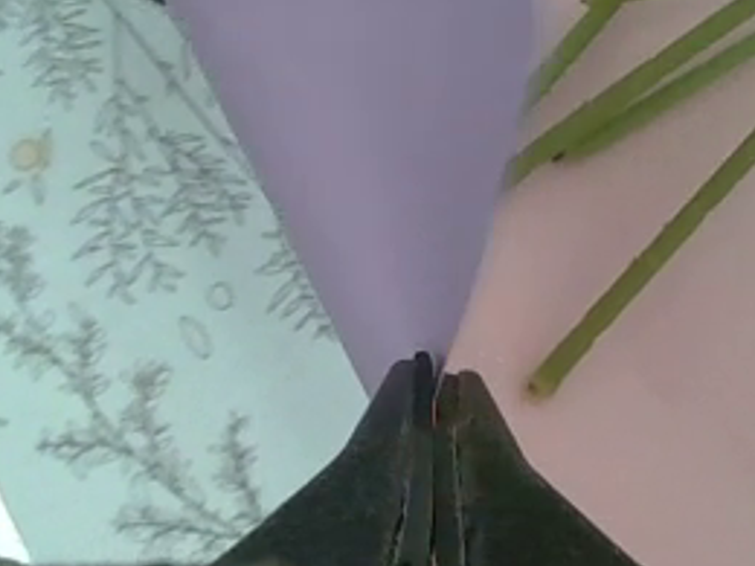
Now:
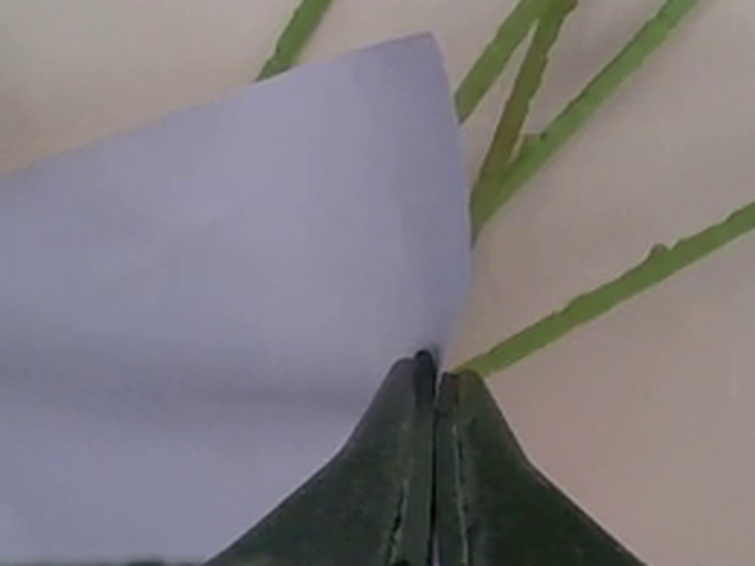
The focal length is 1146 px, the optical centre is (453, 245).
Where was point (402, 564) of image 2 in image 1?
on the gripper
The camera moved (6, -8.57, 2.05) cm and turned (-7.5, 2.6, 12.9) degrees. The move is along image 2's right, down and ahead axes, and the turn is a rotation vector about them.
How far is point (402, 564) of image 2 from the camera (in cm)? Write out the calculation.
In image 1: it moves with the camera, so can't triangulate
Estimated depth: about 8.4 cm
